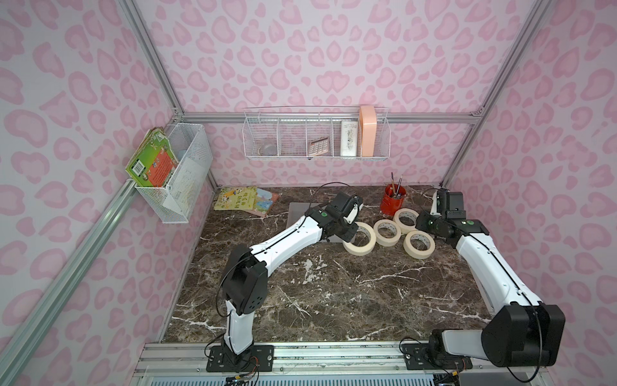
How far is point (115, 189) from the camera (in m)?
0.676
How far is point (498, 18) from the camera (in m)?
0.746
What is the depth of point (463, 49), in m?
0.808
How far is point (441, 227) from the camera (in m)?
0.619
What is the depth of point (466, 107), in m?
0.970
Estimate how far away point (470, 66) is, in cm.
84.9
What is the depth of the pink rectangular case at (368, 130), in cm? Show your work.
Actual size ≈ 18.1 cm
Opposite edges: (368, 105), (368, 156)
Apparent size = 156 − 105 = 51 px
Focal length ≈ 240 px
Depth = focal length × actual size ÷ apparent size = 240 × 18.1 ÷ 51 = 85.2 cm
